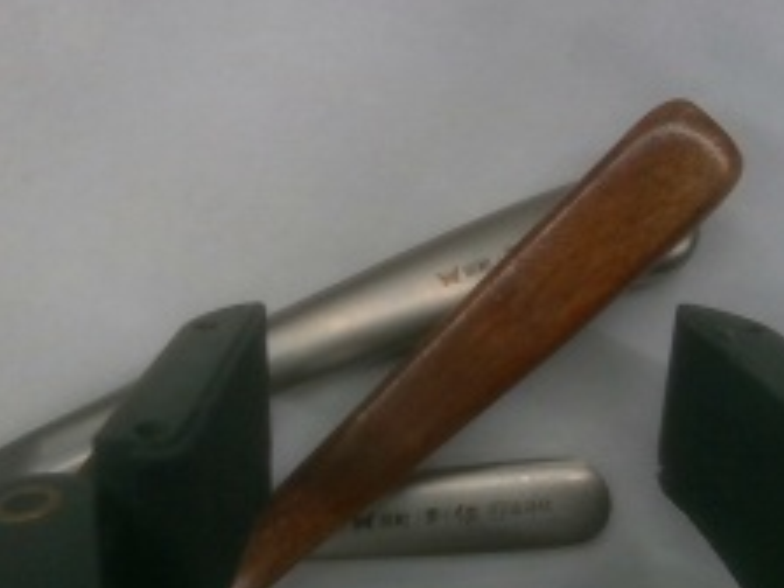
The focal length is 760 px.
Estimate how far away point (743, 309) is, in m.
0.118
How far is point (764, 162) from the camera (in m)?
0.121
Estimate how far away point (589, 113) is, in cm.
12.4
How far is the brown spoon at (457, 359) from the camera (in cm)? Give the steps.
Real size ≈ 1.3 cm
Edge pixels: (430, 332), (494, 396)
Apparent size = √((494 − 430)² + (396 − 332)²) = 91 px
Depth = focal length × real size / apparent size = 760 × 1.3 / 91 = 10.9 cm
